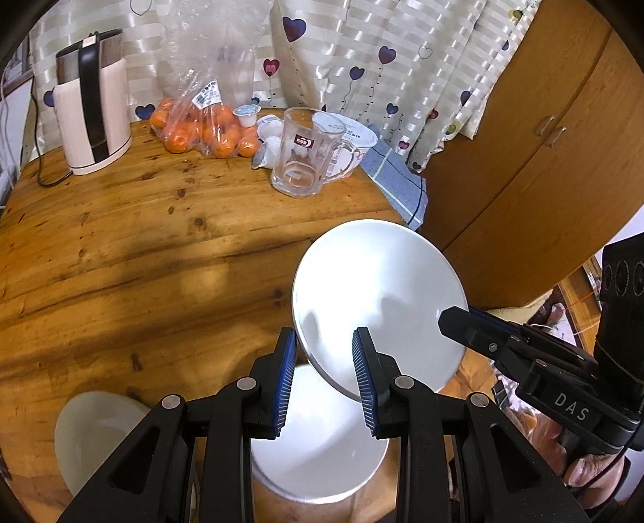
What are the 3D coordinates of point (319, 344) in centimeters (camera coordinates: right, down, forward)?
(-0.1, 4.4, 12.9)

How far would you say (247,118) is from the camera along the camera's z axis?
0.372m

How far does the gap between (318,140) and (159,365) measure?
0.310 meters

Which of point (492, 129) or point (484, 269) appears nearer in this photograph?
point (492, 129)

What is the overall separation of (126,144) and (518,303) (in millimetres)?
1272

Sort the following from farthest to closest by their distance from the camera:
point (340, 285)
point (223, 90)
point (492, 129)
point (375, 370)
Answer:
point (492, 129)
point (223, 90)
point (340, 285)
point (375, 370)

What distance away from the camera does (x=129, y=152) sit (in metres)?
0.325

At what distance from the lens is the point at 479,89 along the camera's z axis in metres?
0.597

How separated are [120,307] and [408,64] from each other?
3.065 feet

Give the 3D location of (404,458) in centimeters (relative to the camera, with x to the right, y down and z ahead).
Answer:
(2.3, 5.3, 5.0)

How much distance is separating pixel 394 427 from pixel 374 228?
12.1 cm

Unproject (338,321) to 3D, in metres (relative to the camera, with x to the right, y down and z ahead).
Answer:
(0.010, 0.035, 0.147)

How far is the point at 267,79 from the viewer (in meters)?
0.498

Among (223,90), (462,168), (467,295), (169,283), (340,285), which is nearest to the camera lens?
(340,285)

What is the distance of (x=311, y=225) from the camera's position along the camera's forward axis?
13.71 inches

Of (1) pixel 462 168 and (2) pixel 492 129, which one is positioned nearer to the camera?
(2) pixel 492 129

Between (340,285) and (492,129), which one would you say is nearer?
(340,285)

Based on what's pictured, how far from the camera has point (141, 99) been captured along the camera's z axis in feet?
1.111

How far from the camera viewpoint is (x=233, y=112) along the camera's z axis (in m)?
0.362

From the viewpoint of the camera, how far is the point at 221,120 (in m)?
0.350

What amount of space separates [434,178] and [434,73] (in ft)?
1.531

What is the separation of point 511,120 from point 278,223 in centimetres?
90.5

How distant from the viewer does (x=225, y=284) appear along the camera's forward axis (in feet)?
0.859
